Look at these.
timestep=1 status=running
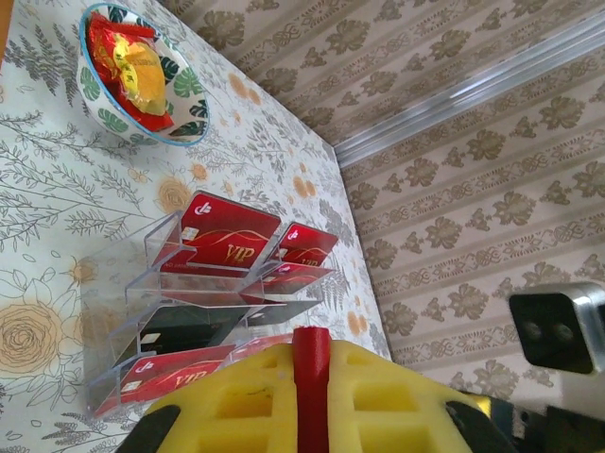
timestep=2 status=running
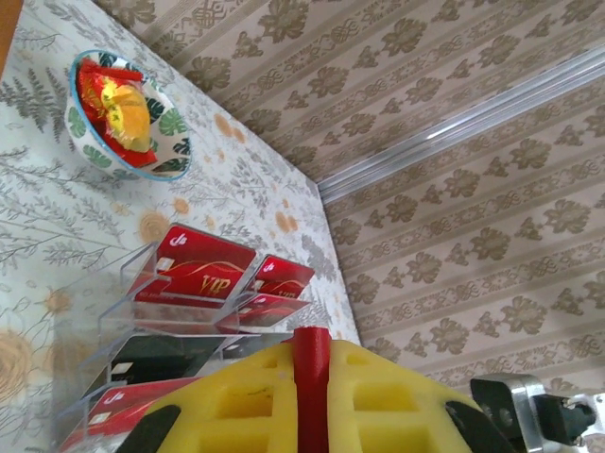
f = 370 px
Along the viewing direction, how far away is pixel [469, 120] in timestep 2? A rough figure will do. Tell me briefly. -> Depth: 772 millimeters.
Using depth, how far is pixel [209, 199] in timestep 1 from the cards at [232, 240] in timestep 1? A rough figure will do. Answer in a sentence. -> That's roughly 44 millimeters.
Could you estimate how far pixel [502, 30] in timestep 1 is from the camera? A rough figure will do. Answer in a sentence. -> Its depth is about 632 millimeters.
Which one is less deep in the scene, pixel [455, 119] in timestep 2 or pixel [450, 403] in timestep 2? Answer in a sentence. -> Pixel [450, 403] in timestep 2 is nearer the lens.
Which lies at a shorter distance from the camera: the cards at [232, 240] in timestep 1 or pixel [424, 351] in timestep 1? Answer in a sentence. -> The cards at [232, 240] in timestep 1 is in front.
